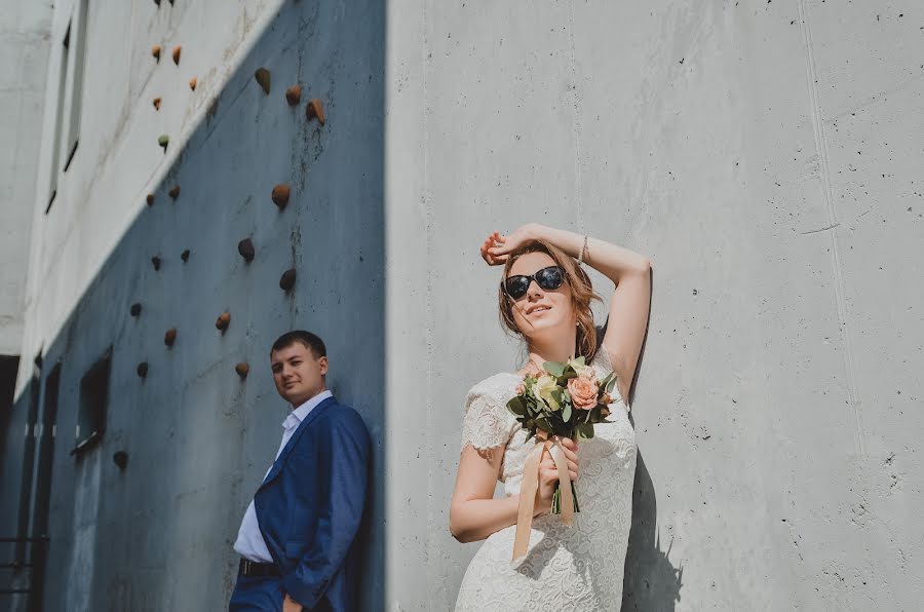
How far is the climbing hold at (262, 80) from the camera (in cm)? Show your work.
Endpoints: (264, 67), (265, 94)
True size ≈ 16.2 cm
Size in the image = √((265 - 264)² + (94 - 67)²) = 27 px
Focal length ≈ 1030 px
Distance = focal length · true size / size in the image = 1030 · 16.2 / 27 = 618.0 cm
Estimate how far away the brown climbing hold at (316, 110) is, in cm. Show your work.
Endpoints: (319, 99), (319, 125)
True size ≈ 13.8 cm
Size in the image = 125 - 99 = 26 px
Distance = focal length · true size / size in the image = 1030 · 13.8 / 26 = 546.7 cm
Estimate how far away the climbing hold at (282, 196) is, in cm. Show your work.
Endpoints: (281, 183), (281, 210)
True size ≈ 15.0 cm
Size in the image = 210 - 183 = 27 px
Distance = focal length · true size / size in the image = 1030 · 15.0 / 27 = 572.2 cm
